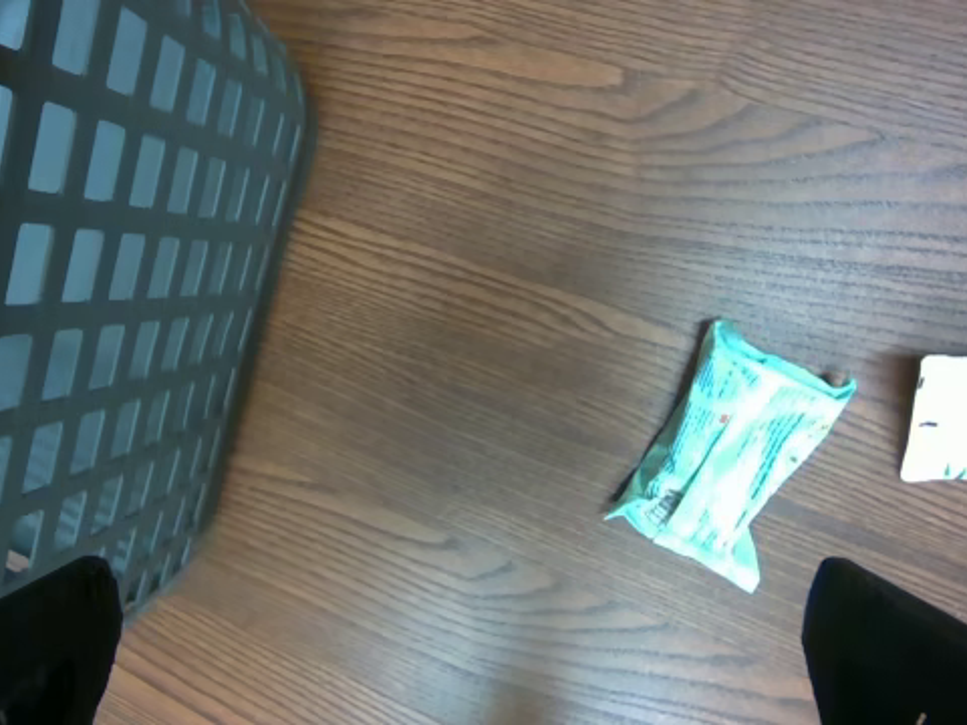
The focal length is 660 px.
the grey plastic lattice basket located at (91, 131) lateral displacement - left by 4.5 in
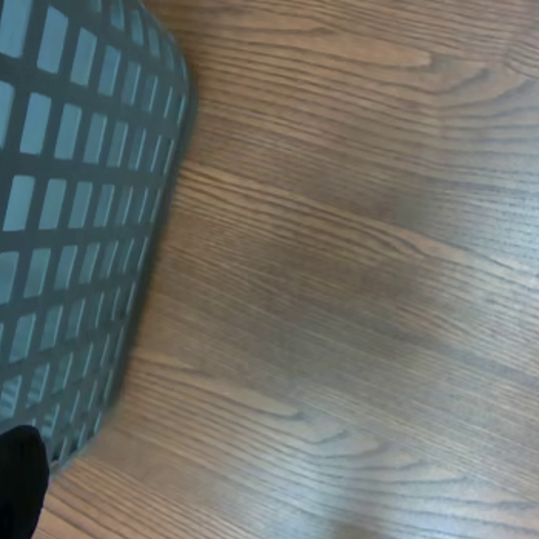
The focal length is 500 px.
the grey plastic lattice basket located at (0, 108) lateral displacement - left by 4.6 in
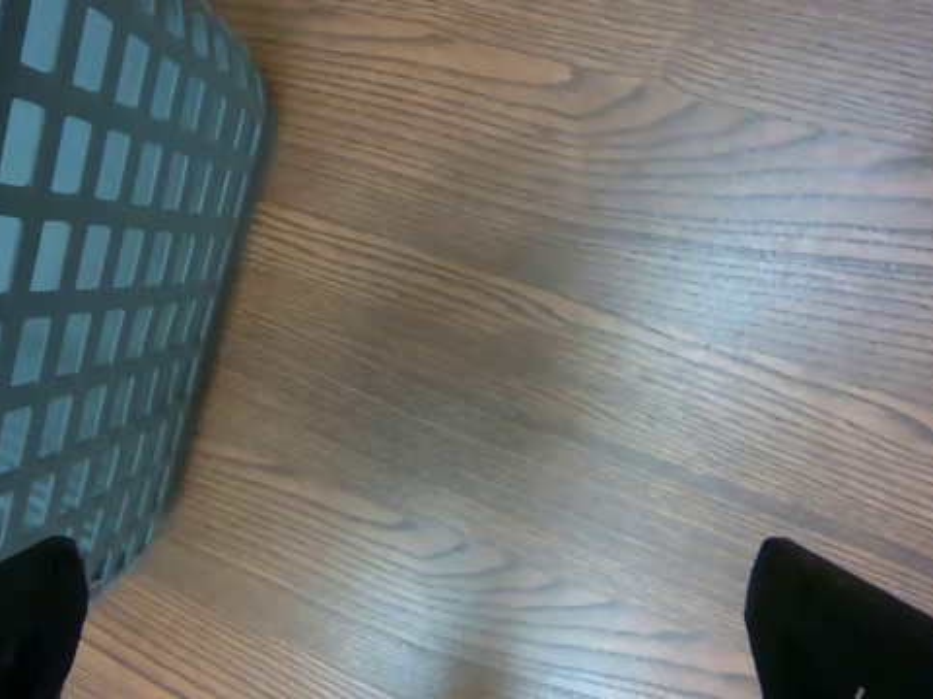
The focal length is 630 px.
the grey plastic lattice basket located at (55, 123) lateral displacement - left by 4.5 in
